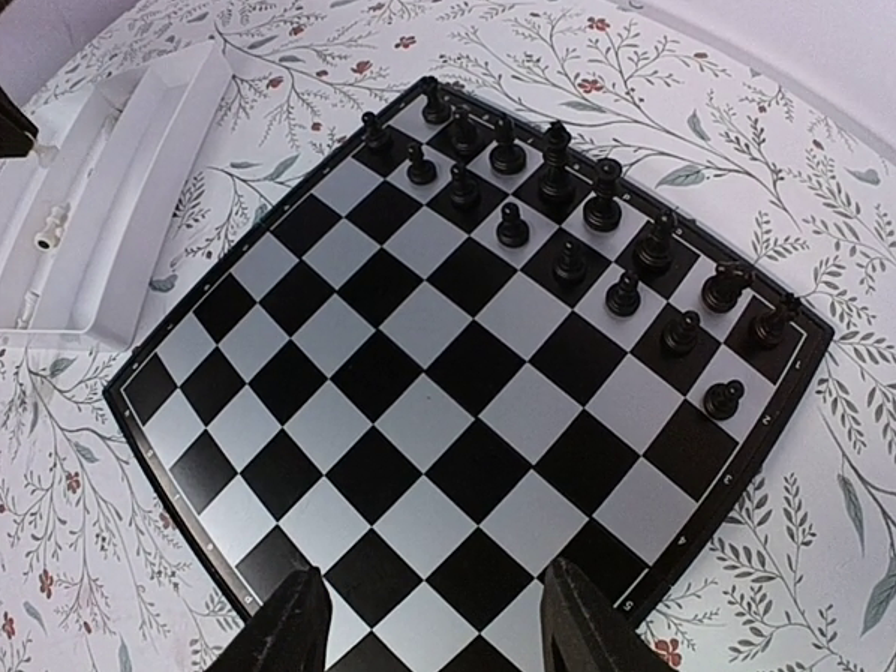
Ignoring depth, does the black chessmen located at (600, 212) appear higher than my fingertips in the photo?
yes
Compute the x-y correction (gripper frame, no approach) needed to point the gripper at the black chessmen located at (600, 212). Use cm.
right: 8.1 / up: 4.1
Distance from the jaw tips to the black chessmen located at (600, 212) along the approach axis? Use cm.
16.5
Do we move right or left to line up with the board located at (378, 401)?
left
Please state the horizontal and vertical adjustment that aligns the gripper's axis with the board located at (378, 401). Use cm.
left: 2.1 / down: 3.6
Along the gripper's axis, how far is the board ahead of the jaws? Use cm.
12.6
